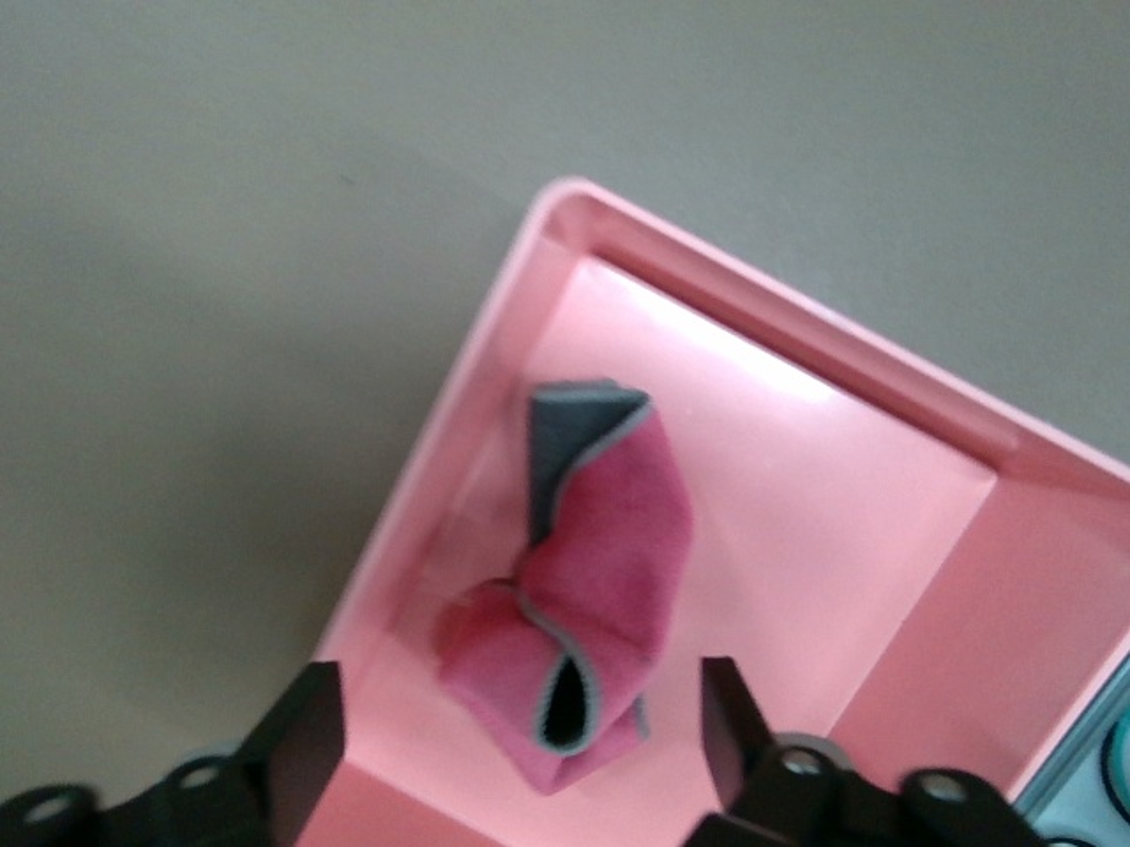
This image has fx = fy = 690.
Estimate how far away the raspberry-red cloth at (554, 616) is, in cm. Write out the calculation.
Physical size ≈ 17.9 cm
Opposite edges: (514, 762), (618, 386)
Size in the image = sqrt((618 - 514)^2 + (762 - 386)^2) = 390 px
Depth = focal length * physical size / size in the image = 690 * 17.9 / 390 = 31.7 cm
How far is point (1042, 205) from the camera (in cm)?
29.5
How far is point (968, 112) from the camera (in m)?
0.292
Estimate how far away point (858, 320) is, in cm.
31.0
